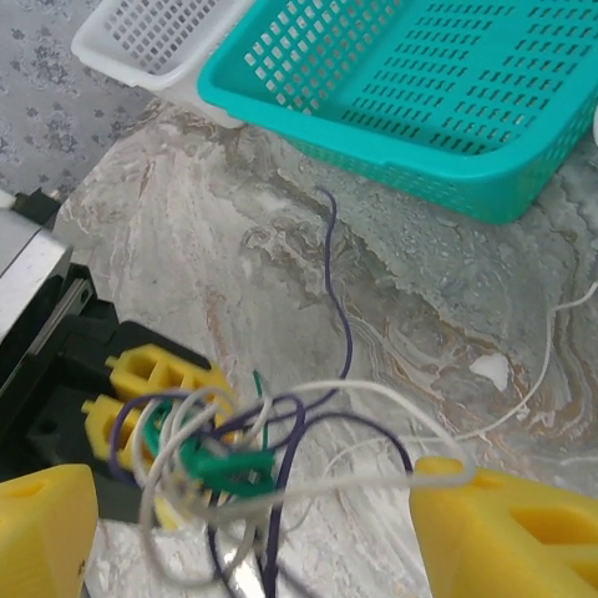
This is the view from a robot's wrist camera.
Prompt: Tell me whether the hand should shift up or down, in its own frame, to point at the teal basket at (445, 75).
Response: up

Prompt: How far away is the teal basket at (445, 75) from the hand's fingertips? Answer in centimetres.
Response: 38.2

